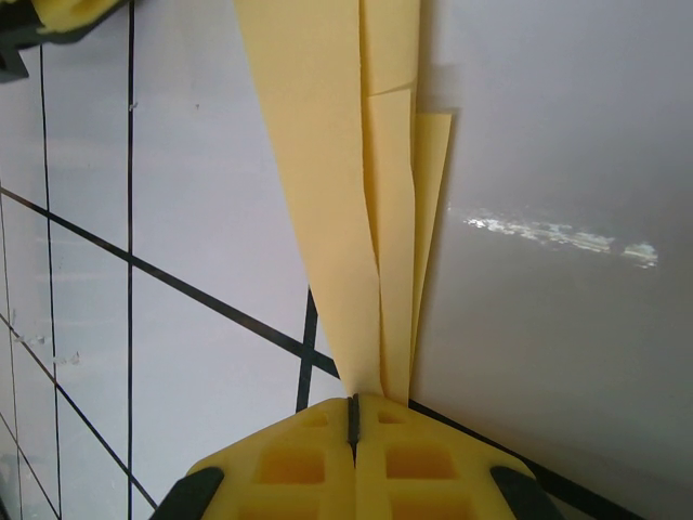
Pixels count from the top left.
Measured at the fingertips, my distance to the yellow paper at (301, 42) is 79 mm.
